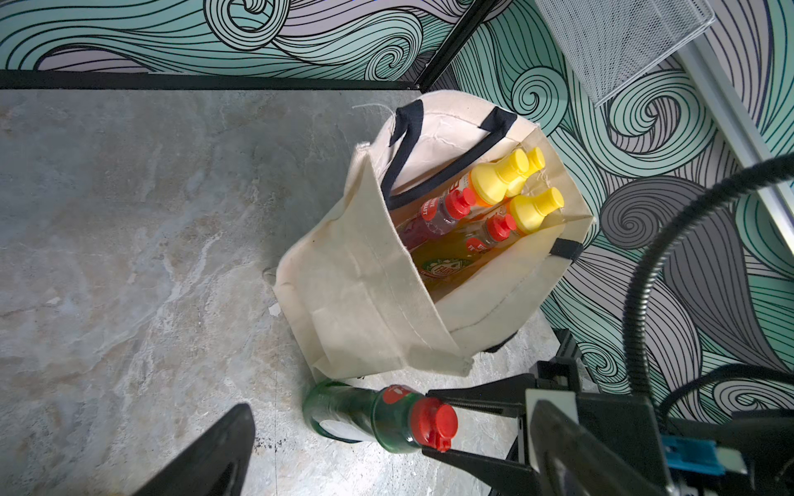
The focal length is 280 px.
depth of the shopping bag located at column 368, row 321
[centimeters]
23.2 centimeters
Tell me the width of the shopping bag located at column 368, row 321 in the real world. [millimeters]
177 millimeters
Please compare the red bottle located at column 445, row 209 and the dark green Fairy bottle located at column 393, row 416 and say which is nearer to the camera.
the dark green Fairy bottle
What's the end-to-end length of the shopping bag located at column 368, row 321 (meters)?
0.371 meters
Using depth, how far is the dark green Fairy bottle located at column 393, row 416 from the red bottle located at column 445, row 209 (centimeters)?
20.4 centimeters
